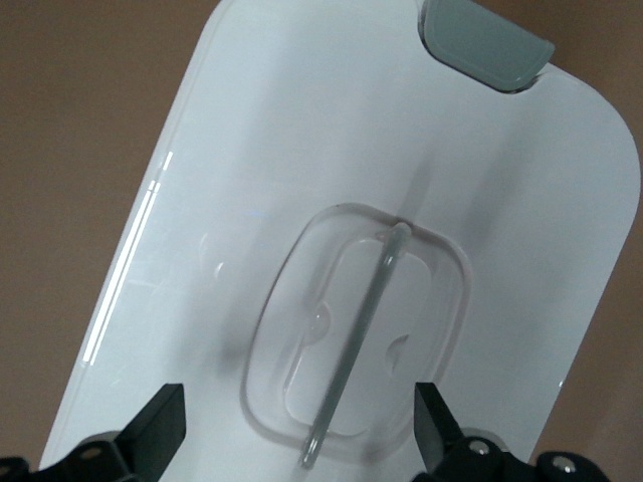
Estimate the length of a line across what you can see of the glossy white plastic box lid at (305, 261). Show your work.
Actual span ≈ 24.1 cm
Endpoints: (137, 197), (570, 363)
Span in pixels = √((570 - 137)² + (363 - 197)²) = 464 px
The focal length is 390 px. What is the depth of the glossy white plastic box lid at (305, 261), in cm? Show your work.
Distance = focal length · actual span / span in pixels = 390 · 24.1 / 464 = 20.3 cm
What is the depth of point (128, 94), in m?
0.290
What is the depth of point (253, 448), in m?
0.196
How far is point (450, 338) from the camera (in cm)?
20.4
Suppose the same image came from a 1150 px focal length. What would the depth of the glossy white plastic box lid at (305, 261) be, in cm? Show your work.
Distance = focal length · actual span / span in pixels = 1150 · 24.1 / 464 = 59.7 cm
